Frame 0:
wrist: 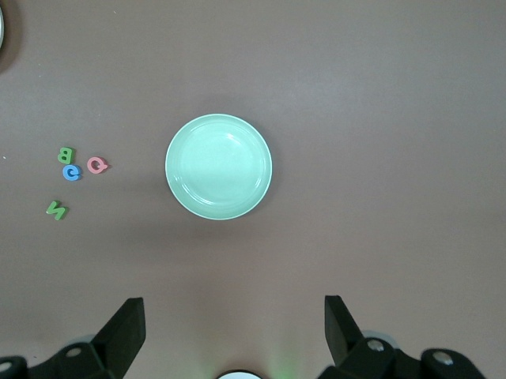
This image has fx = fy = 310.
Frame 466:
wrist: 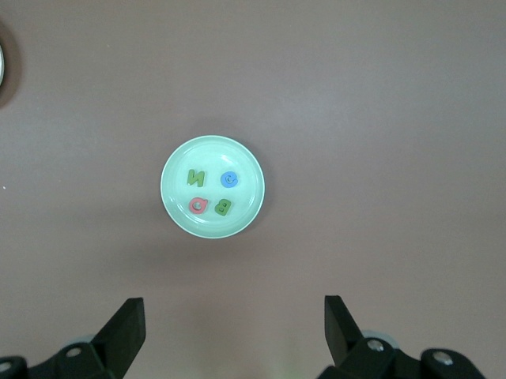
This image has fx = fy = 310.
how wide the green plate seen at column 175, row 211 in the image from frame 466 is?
approximately 20.0cm
